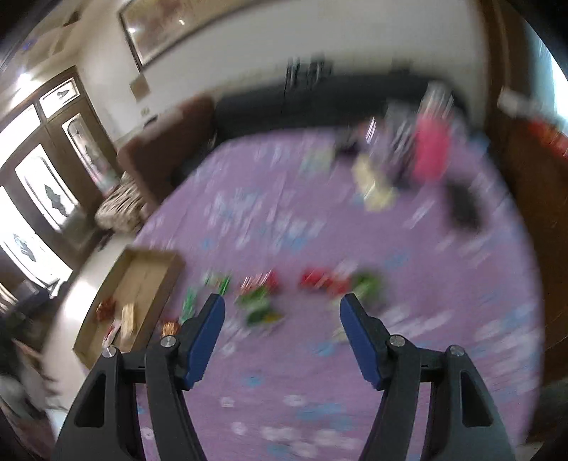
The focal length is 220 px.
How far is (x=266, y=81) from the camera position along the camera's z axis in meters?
1.396

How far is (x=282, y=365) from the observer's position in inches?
9.34

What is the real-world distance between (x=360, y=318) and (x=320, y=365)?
7.04 inches

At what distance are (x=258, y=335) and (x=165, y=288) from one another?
196 mm

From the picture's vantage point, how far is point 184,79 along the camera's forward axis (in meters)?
1.501

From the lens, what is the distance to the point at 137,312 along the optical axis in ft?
1.108

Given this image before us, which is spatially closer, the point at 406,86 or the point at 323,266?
the point at 323,266

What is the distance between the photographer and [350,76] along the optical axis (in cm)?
105.3

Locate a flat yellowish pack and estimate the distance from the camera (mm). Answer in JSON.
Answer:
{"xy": [373, 187], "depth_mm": 381}

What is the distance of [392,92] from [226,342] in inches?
58.12

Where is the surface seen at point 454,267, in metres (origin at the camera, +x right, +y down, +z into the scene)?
(0.247, 0.039, 0.243)

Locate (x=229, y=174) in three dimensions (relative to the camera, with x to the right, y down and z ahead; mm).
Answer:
(-154, -188, 595)

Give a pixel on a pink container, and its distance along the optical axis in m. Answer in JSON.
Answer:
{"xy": [431, 149], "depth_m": 0.317}

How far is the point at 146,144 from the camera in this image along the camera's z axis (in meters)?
1.155

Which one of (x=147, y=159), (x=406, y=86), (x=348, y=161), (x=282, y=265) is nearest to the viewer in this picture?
(x=282, y=265)

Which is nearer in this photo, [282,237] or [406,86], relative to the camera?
[282,237]

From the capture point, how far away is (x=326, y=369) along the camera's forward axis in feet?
0.726

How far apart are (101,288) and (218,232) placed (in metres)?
0.322

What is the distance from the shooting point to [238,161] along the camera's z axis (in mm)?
638
